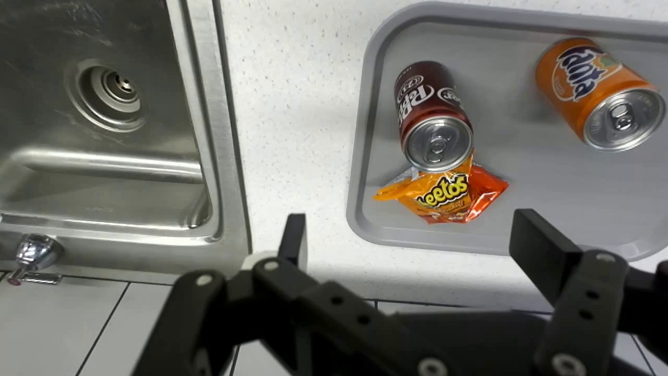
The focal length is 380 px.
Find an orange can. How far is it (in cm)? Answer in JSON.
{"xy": [584, 83], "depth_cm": 29.1}
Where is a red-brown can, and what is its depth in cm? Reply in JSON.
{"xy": [426, 97], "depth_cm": 30.6}
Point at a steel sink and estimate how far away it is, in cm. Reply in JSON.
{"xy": [125, 167], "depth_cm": 60.5}
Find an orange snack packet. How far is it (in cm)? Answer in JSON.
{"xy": [448, 195], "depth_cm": 38.9}
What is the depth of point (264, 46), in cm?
36.6
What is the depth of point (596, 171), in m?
0.433
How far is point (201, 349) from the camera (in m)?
0.086
